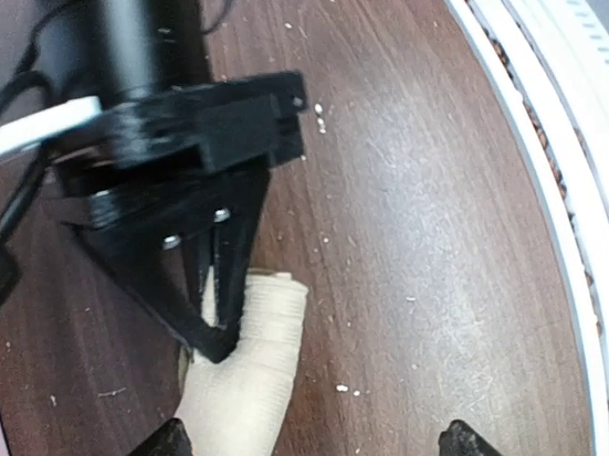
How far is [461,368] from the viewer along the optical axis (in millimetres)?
155

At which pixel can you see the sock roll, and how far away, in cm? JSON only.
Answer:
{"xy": [244, 401], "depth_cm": 12.7}

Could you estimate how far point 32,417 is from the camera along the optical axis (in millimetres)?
160

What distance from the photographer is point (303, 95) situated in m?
0.105

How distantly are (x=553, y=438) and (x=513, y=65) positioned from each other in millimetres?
214

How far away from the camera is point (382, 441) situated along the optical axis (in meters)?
0.150

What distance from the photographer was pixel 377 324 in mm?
162

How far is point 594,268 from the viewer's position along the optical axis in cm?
16.0

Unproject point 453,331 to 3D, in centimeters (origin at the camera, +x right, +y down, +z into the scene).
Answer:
(7.0, 4.8, 15.9)

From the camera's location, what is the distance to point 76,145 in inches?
3.19

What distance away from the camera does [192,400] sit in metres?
0.130

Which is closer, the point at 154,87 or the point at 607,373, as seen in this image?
the point at 154,87

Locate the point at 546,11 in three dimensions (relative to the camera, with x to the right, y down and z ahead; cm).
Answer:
(16.9, -15.7, 19.6)

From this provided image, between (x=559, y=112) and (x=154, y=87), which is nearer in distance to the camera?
(x=154, y=87)

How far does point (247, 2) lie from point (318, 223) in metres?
0.154

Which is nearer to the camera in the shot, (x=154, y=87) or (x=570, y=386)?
(x=154, y=87)

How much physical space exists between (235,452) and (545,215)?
0.603 ft

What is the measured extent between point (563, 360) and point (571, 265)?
0.050m
